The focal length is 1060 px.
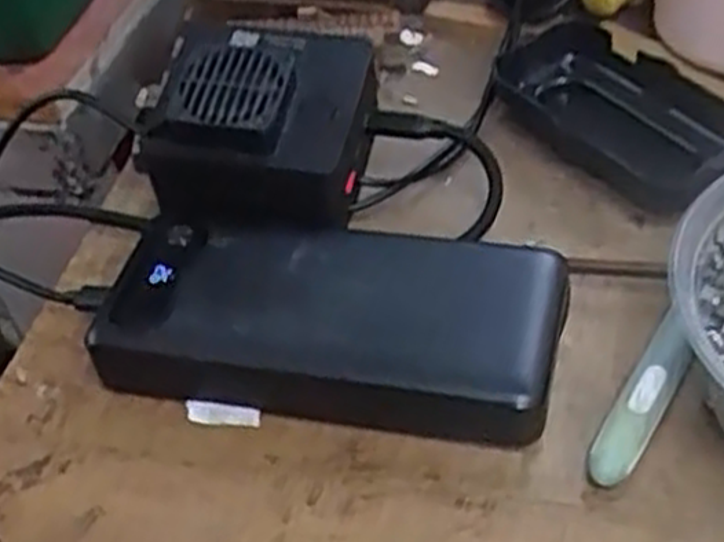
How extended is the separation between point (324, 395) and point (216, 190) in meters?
0.10

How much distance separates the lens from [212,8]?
1.778 ft

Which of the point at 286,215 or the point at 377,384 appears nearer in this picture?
the point at 377,384

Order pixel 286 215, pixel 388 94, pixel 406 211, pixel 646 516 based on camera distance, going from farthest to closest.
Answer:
pixel 388 94
pixel 406 211
pixel 286 215
pixel 646 516

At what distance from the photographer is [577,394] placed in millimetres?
354

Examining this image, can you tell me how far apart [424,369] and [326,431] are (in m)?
0.04

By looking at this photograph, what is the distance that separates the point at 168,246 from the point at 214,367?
6.0 cm

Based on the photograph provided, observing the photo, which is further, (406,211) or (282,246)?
(406,211)

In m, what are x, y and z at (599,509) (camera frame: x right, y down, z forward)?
(0.072, 0.073, 0.322)

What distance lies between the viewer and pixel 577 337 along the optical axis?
375 millimetres

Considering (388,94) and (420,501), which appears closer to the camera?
(420,501)

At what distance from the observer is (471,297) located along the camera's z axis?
0.36 metres

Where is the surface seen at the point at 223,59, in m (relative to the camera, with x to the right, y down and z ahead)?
(-0.053, -0.081, 0.410)

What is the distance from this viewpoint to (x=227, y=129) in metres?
0.39

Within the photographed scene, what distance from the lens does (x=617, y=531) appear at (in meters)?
0.32

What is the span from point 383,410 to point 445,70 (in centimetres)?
22.1

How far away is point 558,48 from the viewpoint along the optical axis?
481 mm

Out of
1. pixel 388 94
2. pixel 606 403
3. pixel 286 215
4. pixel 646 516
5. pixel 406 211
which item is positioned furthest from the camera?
pixel 388 94

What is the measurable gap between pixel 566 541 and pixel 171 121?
20.6cm

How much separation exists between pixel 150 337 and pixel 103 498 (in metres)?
0.06

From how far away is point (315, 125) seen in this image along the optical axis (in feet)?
1.32

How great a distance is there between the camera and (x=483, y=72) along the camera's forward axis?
19.69 inches

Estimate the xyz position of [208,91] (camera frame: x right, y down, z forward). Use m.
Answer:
(-0.058, -0.067, 0.402)
